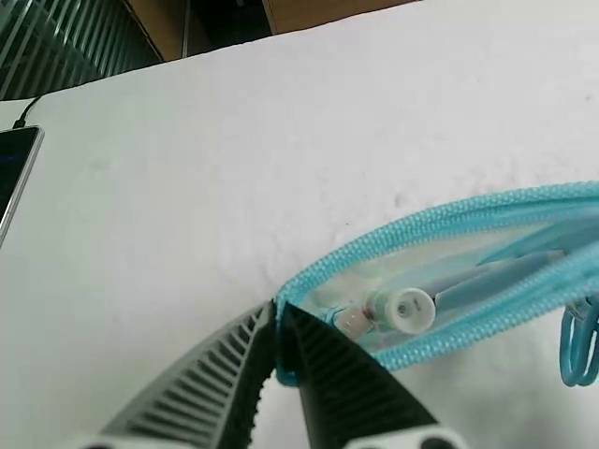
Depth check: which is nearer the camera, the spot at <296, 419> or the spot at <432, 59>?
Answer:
Depth-wise, of the spot at <296, 419> and the spot at <432, 59>, the nearer is the spot at <296, 419>.
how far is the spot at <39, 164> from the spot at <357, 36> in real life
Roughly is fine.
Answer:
The estimated distance from the spot at <39, 164> to the spot at <357, 36> is 0.29m.
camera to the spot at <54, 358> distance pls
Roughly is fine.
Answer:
The spot at <54, 358> sits 0.31m from the camera.
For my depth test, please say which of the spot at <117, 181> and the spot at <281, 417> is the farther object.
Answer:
Comparing how far the spot at <117, 181> and the spot at <281, 417> are from the camera, the farther is the spot at <117, 181>.
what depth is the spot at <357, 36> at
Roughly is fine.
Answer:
From the look of it, the spot at <357, 36> is 0.36m from the camera.
